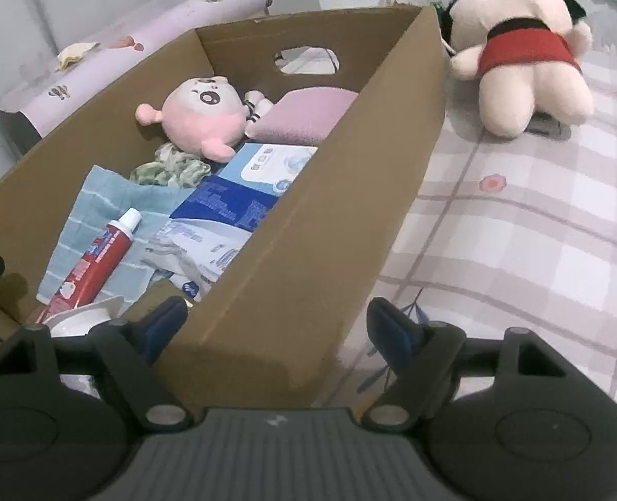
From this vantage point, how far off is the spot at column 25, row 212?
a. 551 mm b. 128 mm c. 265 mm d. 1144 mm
c.
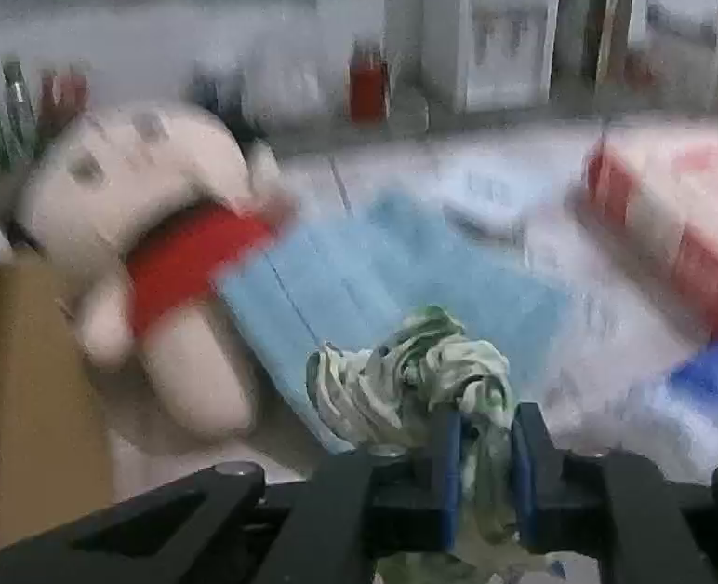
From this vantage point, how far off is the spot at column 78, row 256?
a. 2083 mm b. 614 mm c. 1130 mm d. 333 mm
d.
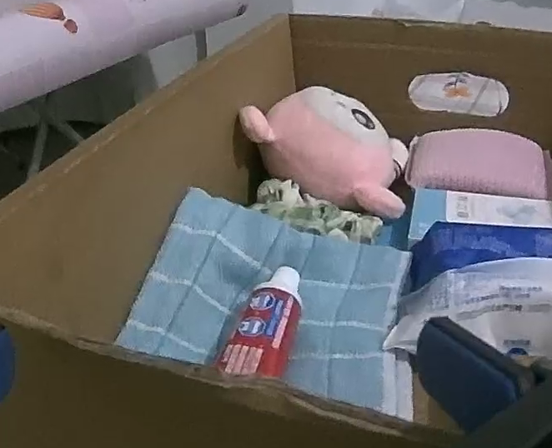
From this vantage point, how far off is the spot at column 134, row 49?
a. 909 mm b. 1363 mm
a.
